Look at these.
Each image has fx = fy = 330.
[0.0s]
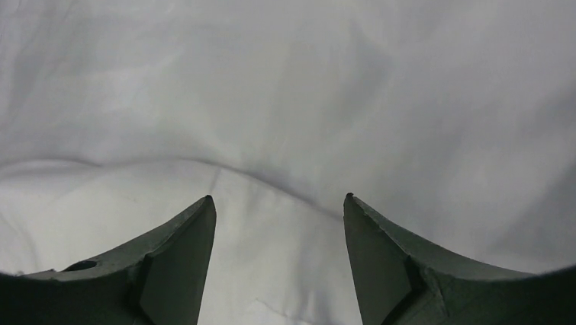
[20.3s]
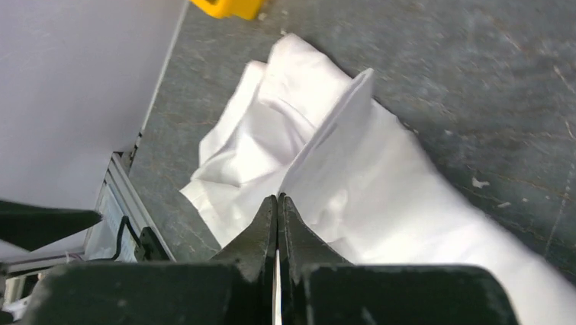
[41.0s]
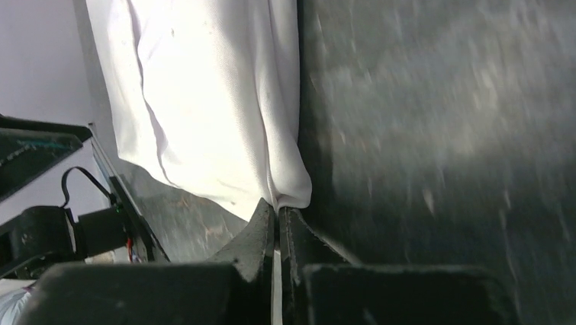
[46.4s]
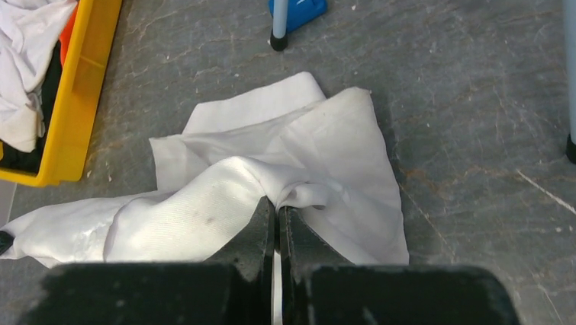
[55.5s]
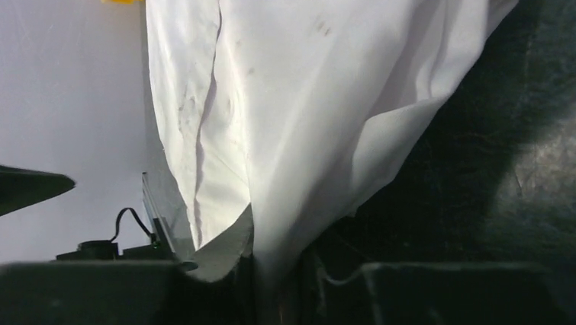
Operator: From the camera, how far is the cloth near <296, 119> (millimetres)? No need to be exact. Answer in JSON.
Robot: {"answer_mm": 96}
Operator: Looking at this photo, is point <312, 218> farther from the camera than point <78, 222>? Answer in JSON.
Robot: {"answer": false}
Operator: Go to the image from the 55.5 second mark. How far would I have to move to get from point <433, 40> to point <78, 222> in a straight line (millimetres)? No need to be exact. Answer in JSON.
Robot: {"answer_mm": 881}
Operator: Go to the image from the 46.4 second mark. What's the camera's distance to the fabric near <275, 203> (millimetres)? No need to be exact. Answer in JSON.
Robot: {"answer_mm": 133}
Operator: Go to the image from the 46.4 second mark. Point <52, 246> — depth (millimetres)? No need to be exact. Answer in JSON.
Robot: {"answer_mm": 214}
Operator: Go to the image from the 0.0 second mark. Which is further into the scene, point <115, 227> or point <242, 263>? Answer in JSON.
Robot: {"answer": "point <115, 227>"}
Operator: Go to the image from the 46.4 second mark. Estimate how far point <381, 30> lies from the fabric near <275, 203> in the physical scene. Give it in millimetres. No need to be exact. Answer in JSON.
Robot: {"answer_mm": 263}
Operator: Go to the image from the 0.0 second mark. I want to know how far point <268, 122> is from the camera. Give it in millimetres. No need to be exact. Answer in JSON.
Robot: {"answer_mm": 228}
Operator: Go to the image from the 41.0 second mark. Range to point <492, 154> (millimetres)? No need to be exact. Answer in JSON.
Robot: {"answer_mm": 80}
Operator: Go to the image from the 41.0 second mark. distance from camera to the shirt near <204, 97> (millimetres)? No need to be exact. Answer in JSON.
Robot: {"answer_mm": 143}
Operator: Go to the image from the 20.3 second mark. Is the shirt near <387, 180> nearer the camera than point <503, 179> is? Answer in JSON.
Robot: {"answer": false}
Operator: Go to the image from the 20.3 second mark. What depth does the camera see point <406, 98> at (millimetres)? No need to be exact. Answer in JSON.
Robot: {"answer_mm": 294}
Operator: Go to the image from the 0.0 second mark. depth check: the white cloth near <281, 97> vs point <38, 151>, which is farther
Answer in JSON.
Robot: {"answer": "point <38, 151>"}
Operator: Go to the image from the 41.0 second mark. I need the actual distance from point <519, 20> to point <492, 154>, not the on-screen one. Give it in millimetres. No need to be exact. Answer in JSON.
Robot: {"answer_mm": 30}
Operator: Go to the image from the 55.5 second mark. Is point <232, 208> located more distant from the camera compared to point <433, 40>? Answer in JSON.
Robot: {"answer": true}
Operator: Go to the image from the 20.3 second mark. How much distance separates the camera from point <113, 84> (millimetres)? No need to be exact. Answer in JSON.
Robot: {"answer_mm": 611}
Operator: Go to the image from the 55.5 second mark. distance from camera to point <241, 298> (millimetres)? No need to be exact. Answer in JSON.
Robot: {"answer_mm": 66}
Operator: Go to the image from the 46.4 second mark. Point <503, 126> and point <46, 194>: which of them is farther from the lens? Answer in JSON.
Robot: {"answer": "point <46, 194>"}
